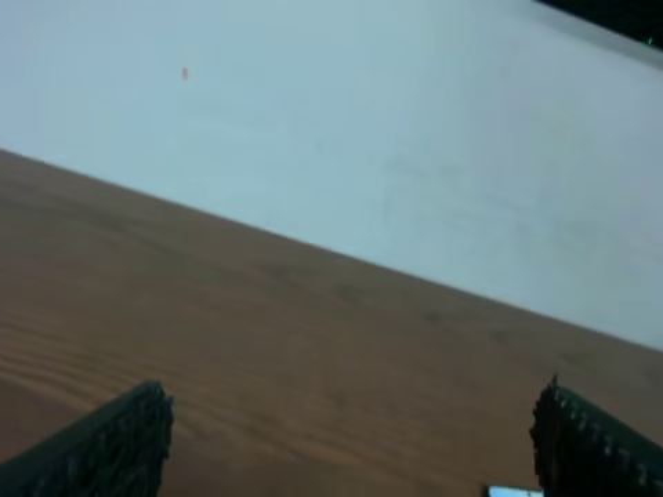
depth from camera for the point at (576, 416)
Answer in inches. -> 3.1 in
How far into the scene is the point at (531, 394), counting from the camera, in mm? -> 464 mm
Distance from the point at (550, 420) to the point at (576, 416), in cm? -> 1.1 cm
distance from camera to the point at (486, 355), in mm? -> 508 mm
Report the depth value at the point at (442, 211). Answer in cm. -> 59.4 cm
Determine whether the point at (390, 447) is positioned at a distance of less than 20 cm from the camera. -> No
